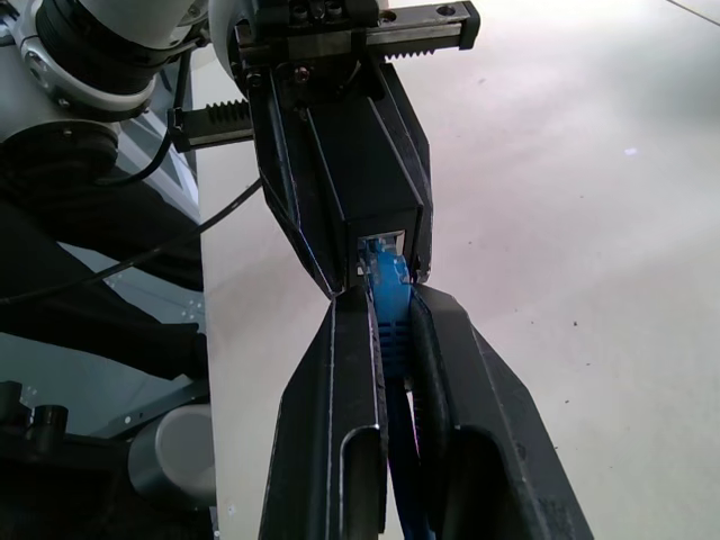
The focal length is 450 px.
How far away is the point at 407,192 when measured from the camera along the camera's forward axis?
99 millimetres

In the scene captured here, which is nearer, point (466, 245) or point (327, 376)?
point (327, 376)

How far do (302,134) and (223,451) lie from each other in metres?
0.189

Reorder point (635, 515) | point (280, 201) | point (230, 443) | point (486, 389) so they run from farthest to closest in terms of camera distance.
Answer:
point (230, 443) → point (635, 515) → point (280, 201) → point (486, 389)

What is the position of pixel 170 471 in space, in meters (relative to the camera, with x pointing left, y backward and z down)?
(0.146, -0.350, 0.161)

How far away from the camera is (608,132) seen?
27.1 centimetres

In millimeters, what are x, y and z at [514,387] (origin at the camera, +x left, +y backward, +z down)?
(-24, -66, 18)

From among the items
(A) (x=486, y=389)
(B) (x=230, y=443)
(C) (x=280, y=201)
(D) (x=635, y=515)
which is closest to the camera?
(A) (x=486, y=389)

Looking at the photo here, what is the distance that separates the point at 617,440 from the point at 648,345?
4.6cm

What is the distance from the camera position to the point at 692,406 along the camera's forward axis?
0.182 metres

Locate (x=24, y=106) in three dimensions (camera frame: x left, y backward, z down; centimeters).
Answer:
(15.5, -20.6, -7.7)

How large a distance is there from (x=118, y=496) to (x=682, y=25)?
1.770ft

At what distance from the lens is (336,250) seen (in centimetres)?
10.0

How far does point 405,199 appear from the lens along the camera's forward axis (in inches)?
3.87

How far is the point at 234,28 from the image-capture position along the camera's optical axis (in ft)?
0.403

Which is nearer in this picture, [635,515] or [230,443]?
[635,515]

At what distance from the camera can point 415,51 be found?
0.127 m

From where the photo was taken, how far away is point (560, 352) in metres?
0.212

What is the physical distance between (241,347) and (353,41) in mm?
198

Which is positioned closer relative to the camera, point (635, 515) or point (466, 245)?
point (635, 515)

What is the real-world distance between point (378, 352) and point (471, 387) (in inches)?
0.60

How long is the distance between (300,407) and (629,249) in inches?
8.75

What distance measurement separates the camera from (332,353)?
0.070 metres
